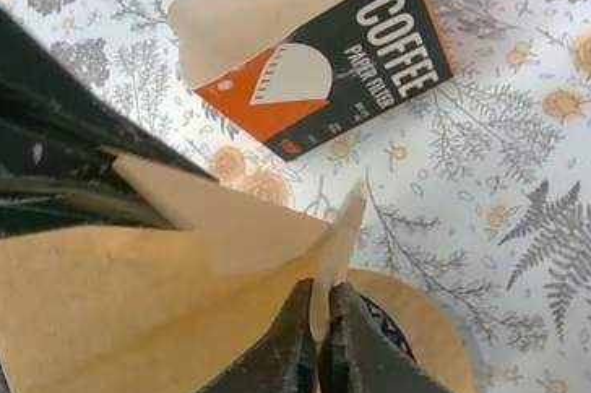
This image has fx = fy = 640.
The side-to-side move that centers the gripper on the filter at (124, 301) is 0.05m left.
